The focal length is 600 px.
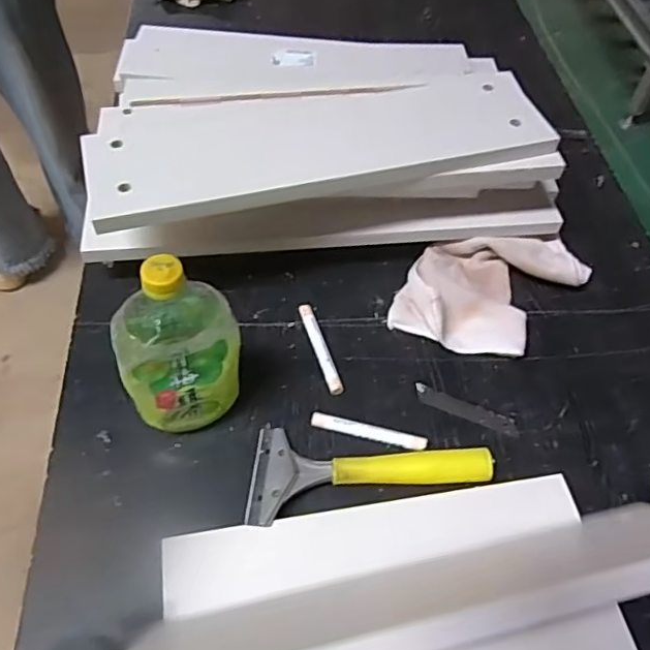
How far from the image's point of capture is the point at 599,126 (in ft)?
7.32

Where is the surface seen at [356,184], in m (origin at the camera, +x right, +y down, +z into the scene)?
(0.032, -0.149, 0.637)

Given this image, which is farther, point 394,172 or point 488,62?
point 488,62

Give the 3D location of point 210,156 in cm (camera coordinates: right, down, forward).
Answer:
(-11.7, -17.2, 61.3)

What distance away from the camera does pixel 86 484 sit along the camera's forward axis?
51.8 cm

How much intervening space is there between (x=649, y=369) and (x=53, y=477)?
1.938ft

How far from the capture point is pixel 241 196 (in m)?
0.61

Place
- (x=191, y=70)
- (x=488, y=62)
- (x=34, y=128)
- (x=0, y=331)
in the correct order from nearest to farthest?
1. (x=191, y=70)
2. (x=488, y=62)
3. (x=34, y=128)
4. (x=0, y=331)

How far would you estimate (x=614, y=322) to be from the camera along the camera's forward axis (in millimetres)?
663

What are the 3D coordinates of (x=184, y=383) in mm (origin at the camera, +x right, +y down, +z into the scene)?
(-118, 49, 500)

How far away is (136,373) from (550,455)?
0.38 meters

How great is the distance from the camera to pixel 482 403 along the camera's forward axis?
59.4 centimetres

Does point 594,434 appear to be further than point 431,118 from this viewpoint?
No

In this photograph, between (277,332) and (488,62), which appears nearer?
(277,332)

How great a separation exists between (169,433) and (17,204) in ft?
4.10

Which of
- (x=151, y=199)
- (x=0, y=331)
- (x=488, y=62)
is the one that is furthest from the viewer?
(x=0, y=331)

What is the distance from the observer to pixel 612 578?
476 mm

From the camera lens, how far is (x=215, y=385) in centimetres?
51.8

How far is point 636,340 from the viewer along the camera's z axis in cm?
64.7

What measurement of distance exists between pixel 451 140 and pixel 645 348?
0.991 ft

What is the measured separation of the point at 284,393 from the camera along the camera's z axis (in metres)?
0.59

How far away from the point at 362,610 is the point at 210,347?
9.90 inches

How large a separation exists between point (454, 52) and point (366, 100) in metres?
0.32
